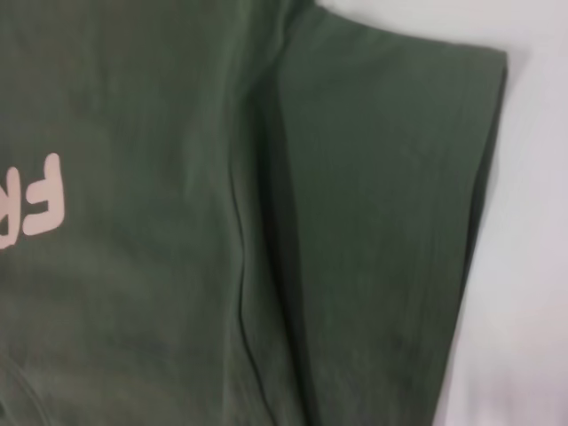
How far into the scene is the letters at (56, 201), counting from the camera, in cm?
Estimated at 32.9 centimeters.
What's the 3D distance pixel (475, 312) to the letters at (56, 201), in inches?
roughly 9.8 inches
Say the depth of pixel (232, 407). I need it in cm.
It's about 26.0 centimeters away.
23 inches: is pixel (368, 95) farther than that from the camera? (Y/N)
N
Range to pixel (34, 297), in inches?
Maybe 13.1 inches.
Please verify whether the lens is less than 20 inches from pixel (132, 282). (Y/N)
Y
